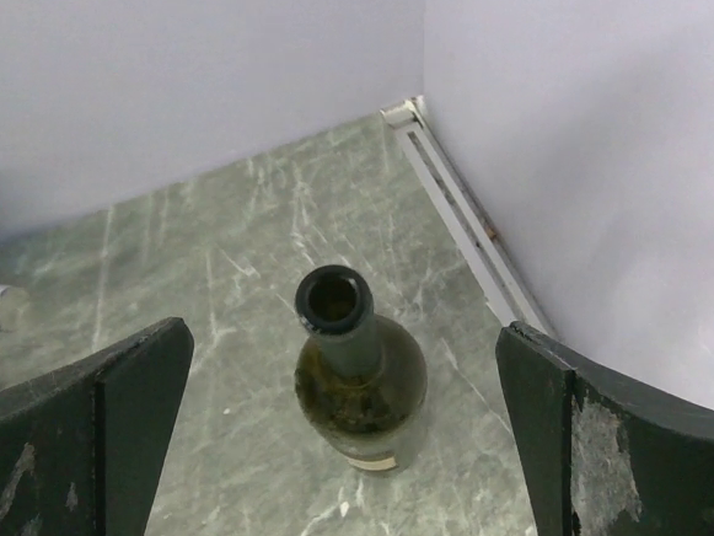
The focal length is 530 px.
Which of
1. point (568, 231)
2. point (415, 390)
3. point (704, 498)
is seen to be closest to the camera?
point (704, 498)

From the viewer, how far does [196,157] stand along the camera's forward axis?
0.591 meters

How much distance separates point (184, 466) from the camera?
0.460 m

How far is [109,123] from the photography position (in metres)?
0.515

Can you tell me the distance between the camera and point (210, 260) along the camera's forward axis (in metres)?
0.553

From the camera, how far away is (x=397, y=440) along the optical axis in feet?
1.009

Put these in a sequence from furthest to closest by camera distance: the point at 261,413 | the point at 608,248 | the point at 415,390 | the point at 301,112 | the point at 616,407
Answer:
the point at 301,112, the point at 261,413, the point at 608,248, the point at 415,390, the point at 616,407

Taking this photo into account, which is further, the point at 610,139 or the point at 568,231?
the point at 568,231

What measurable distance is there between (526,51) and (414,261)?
0.722 ft

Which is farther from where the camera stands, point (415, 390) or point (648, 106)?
point (648, 106)

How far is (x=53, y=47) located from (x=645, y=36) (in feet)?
1.441

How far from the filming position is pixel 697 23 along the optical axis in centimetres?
25.1

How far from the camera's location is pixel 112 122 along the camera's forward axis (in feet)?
1.693

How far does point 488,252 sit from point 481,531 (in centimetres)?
26.2

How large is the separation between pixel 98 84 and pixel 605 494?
0.519 metres

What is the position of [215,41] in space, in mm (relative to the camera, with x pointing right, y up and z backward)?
(-129, 207, -486)

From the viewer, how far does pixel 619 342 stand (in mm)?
423

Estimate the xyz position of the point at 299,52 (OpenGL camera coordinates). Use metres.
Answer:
(-0.057, 0.214, -0.527)

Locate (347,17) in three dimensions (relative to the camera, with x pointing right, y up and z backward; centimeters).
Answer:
(-1.0, 24.2, -51.4)

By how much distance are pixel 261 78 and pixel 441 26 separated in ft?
0.608

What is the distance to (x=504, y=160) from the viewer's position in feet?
1.636

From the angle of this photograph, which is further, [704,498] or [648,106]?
[648,106]
